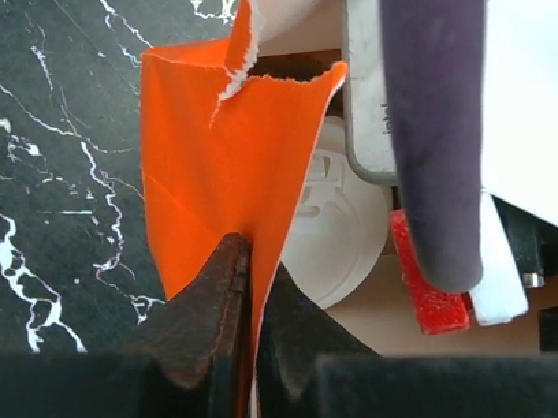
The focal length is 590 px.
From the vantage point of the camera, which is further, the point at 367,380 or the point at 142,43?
the point at 142,43

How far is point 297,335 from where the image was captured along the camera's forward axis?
8.5 centimetres

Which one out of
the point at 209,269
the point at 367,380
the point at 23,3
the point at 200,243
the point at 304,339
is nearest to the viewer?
the point at 367,380

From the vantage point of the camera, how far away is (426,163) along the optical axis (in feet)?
0.209

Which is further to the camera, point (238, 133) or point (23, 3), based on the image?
point (23, 3)

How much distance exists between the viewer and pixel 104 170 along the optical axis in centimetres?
34.9

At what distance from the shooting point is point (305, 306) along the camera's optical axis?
0.098 m

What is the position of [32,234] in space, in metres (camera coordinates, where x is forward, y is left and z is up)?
(0.347, 0.147, -0.015)

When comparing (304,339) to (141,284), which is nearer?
(304,339)

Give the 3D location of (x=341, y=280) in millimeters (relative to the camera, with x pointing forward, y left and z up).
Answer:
(201, -21, -24)

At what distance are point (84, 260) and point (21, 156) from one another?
72mm

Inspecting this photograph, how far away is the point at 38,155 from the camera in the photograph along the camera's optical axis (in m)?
0.342

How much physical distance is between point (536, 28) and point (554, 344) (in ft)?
0.291

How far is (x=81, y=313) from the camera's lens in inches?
13.99

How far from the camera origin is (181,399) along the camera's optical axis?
0.044 metres

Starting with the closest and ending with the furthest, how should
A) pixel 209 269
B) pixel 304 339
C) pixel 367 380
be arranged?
1. pixel 367 380
2. pixel 304 339
3. pixel 209 269

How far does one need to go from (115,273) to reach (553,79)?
0.306 m

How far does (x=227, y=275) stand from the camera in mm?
112

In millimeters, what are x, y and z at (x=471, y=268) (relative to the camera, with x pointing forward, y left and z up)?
(73, -23, -7)

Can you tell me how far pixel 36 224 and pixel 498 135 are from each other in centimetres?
31.0

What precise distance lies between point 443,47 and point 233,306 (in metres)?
0.057

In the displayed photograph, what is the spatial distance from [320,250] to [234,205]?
68 mm

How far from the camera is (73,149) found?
345mm
